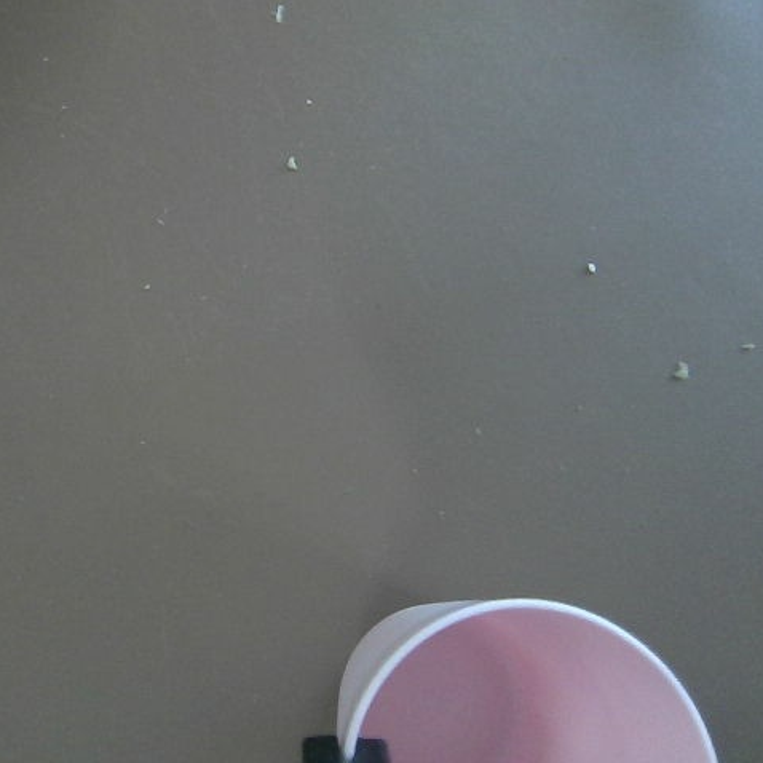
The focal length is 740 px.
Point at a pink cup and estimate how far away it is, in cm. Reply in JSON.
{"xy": [460, 682], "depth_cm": 22.8}
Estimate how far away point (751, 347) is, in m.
0.26
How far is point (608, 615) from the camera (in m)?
0.24
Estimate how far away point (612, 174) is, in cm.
27.2
